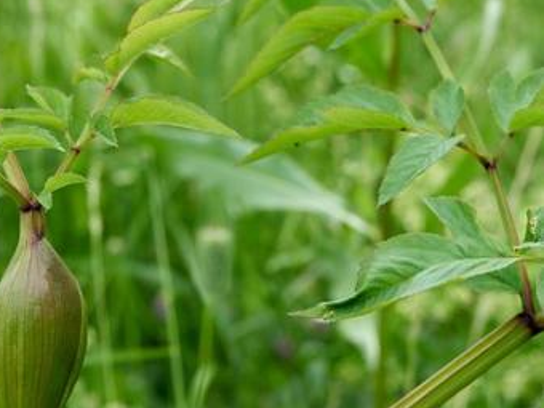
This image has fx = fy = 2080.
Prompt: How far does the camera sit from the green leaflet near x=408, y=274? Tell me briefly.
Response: In camera coordinates, the green leaflet near x=408, y=274 has a depth of 23 inches.

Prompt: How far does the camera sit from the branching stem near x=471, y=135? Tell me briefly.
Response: In camera coordinates, the branching stem near x=471, y=135 has a depth of 27 inches.

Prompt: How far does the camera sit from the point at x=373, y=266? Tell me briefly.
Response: In camera coordinates, the point at x=373, y=266 has a depth of 23 inches.

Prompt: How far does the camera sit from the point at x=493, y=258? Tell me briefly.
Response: In camera coordinates, the point at x=493, y=258 has a depth of 23 inches.

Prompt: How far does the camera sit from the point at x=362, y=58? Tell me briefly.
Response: In camera coordinates, the point at x=362, y=58 has a depth of 39 inches.

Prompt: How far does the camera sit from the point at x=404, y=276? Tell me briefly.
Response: In camera coordinates, the point at x=404, y=276 has a depth of 23 inches.

